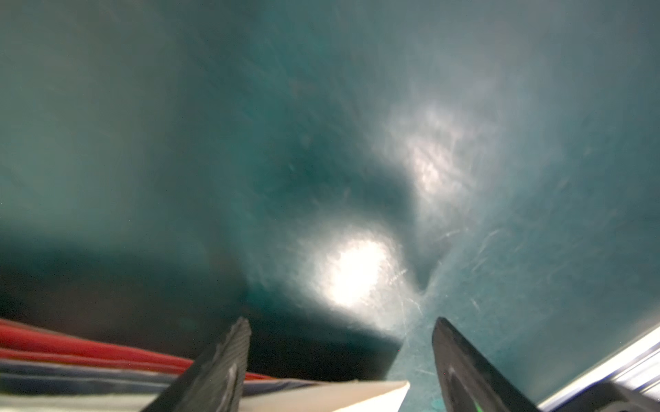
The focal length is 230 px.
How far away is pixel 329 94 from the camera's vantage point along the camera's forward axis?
0.072 metres

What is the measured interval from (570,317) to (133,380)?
20.6 centimetres

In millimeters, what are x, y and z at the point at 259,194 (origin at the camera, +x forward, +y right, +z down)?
(84, -29, -2)

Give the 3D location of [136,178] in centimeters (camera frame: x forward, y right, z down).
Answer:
(8.1, -7.0, -0.8)

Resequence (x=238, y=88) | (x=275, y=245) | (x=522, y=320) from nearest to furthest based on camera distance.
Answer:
(x=238, y=88)
(x=275, y=245)
(x=522, y=320)

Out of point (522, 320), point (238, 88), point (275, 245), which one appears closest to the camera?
point (238, 88)

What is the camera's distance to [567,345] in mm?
126

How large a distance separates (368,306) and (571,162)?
9.5 cm

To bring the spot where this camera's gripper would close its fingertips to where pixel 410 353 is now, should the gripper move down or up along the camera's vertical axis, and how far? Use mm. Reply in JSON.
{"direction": "down", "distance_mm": 26}

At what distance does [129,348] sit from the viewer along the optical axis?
109 millimetres

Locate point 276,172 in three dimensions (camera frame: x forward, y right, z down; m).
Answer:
(0.082, -0.022, -0.010)

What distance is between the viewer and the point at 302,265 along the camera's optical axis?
97 mm

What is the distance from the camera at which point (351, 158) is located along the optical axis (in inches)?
3.16

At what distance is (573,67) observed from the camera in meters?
0.071

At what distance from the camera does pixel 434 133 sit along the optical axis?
0.077 metres

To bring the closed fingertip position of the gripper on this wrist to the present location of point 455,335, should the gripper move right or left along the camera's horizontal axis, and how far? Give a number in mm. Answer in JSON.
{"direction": "right", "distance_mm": 42}

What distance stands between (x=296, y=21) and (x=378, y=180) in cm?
5.1

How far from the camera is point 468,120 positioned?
0.076 metres

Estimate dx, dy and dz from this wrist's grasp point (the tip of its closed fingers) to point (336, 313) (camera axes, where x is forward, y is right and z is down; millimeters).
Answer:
(14, -1, -1)

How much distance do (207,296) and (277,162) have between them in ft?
0.219

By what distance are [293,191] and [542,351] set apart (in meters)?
0.158

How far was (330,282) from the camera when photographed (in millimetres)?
102

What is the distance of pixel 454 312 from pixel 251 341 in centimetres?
10.0

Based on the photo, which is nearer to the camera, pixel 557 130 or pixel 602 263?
pixel 557 130

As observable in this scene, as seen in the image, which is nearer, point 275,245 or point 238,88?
point 238,88

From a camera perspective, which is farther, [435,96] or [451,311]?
[451,311]

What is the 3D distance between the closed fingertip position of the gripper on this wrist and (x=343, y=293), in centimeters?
1.5
